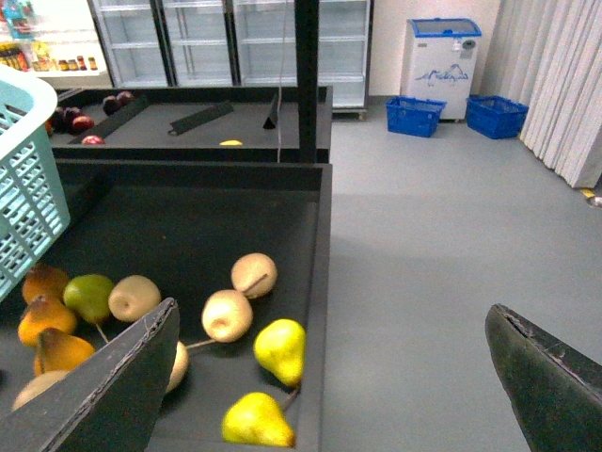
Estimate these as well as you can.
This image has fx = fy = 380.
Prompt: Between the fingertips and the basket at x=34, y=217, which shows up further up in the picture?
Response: The basket at x=34, y=217.

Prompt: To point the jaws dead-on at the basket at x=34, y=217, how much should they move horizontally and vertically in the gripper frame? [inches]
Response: 12.2 in left and 5.0 in down.

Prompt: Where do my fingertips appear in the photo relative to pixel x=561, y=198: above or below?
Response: Below.

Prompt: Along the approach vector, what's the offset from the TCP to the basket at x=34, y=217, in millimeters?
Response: 291 mm.

